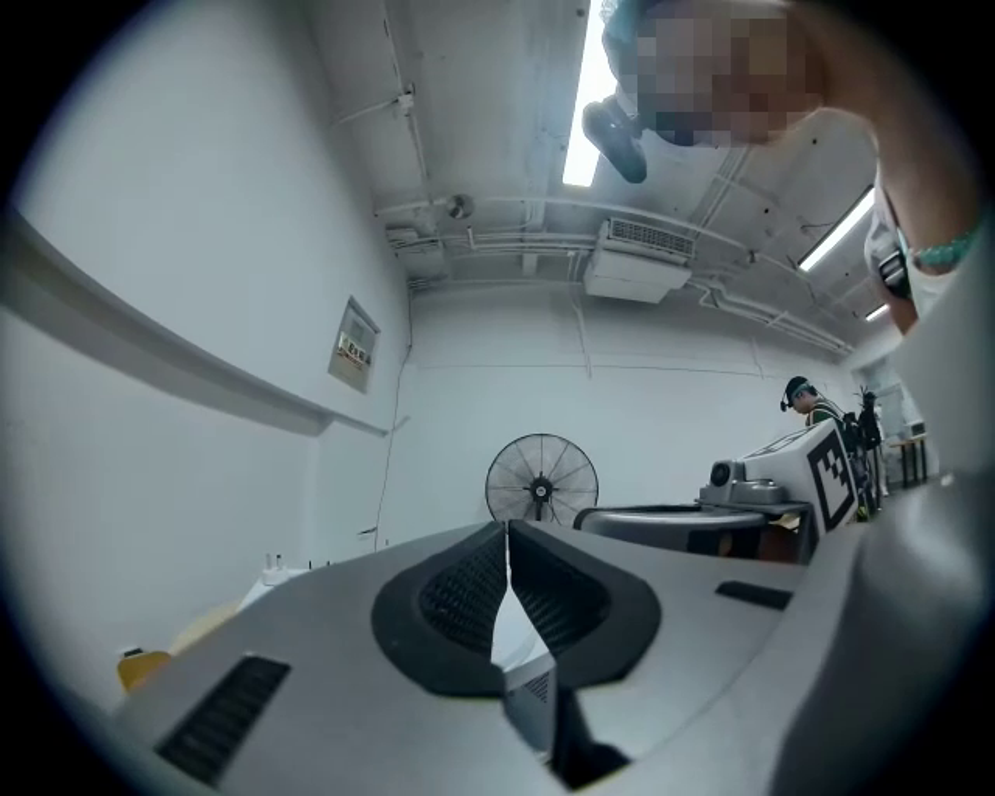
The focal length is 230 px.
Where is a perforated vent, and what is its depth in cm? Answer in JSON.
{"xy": [658, 238], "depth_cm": 151.3}
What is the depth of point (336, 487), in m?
1.223
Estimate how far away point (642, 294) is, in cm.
205.5
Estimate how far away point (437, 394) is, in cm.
199.1
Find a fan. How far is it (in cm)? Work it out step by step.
Pixel: (544, 479)
Endpoints: (487, 474), (598, 482)
Size in pixels = √((598 - 487)² + (482 - 474)²) = 111 px
True size ≈ 76.9 cm
Depth = focal length · true size / size in pixels = 230 · 76.9 / 111 = 159.3 cm
